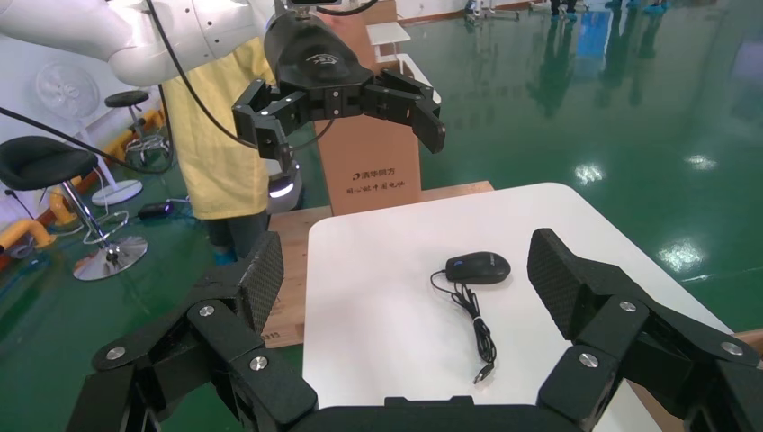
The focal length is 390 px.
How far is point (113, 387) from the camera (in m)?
0.077
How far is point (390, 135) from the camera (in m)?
1.160
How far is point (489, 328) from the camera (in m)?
0.489
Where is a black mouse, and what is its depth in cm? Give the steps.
Location: (480, 267)
Edges: (445, 268), (510, 268)
Size in the image = 510 - 445 = 65 px
True size ≈ 8.9 cm
Distance from the camera = focal length · true size / size in the image = 390 · 8.9 / 65 = 53.4 cm
